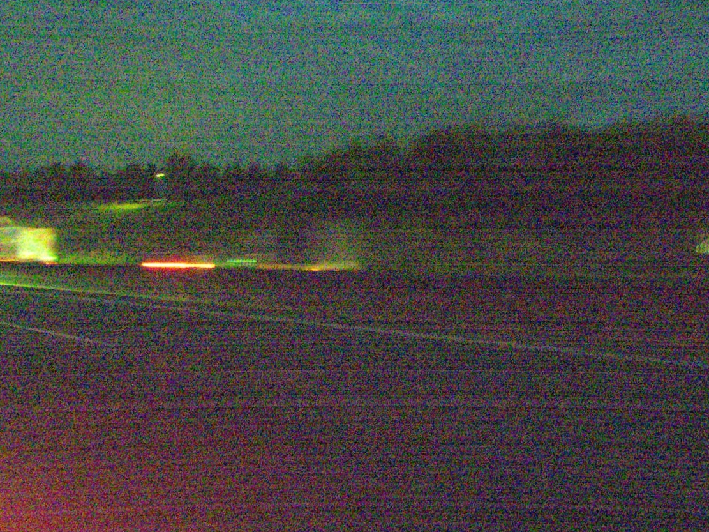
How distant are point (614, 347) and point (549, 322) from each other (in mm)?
1464

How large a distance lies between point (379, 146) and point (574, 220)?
22692 mm

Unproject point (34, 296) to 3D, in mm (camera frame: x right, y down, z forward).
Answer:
(-10405, 948, 21474)

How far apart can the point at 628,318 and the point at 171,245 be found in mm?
61711

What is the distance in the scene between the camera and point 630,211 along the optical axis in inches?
1426

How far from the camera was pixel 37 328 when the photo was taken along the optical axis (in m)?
12.4

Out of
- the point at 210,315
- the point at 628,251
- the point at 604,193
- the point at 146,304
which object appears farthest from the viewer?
the point at 604,193

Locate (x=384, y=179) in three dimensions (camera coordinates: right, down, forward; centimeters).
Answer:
(252, -687, 5151)

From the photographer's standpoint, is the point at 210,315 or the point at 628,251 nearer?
the point at 210,315

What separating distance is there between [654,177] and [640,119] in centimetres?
1452

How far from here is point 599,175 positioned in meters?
36.2

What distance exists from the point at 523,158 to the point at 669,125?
9.37 m

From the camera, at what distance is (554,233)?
37594mm

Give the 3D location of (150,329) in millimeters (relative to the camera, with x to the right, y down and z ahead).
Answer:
(-3736, 1123, 12042)

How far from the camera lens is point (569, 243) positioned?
118ft

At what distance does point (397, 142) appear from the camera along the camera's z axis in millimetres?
59034

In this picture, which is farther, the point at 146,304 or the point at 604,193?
the point at 604,193

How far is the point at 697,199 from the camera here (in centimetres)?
3298

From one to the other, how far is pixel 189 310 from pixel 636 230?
27.4 meters

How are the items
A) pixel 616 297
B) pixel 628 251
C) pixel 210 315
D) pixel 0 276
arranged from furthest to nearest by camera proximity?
pixel 628 251 → pixel 0 276 → pixel 210 315 → pixel 616 297

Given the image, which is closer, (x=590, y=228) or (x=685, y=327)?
(x=685, y=327)

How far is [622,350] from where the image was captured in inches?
333

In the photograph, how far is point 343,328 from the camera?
11335mm
